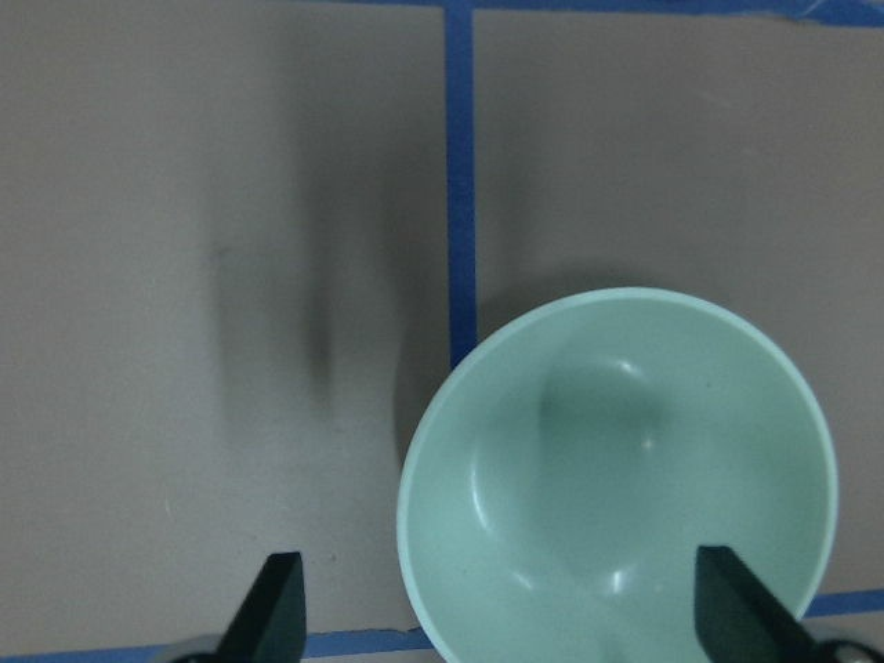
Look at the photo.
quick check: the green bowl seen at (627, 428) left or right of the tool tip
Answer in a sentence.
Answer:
The answer is right.
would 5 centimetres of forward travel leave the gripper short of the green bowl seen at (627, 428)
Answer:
yes
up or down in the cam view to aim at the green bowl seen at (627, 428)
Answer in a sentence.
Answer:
Move the hand up.
